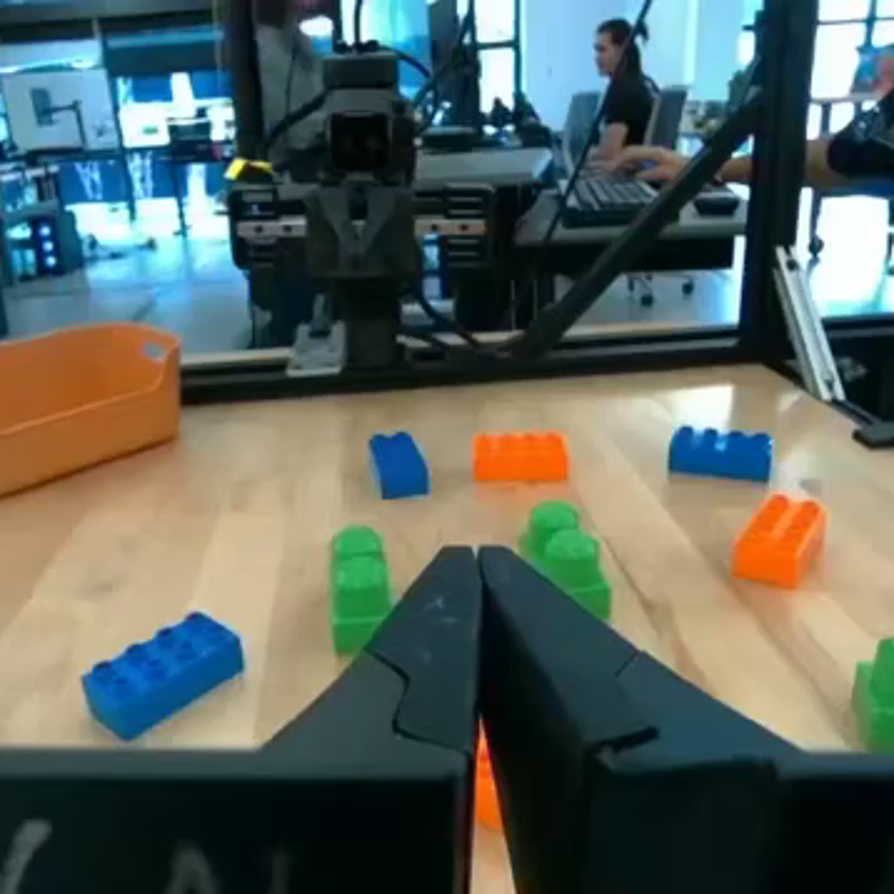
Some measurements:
Suppose a coordinate system puts the blue block at (x=138, y=687) at a higher x than the orange block at (x=777, y=545). Toward which image side, left or right, does x increase?
=> left
Drag the orange block at (x=777, y=545) horizontally toward the nearest side edge of the frame. Which of its sides is at the back, left or right?
=> left
With y pointing up, when moving the mouse from the orange block at (x=777, y=545) to the blue block at (x=138, y=687), is the vertical offset positive or negative?
=> negative
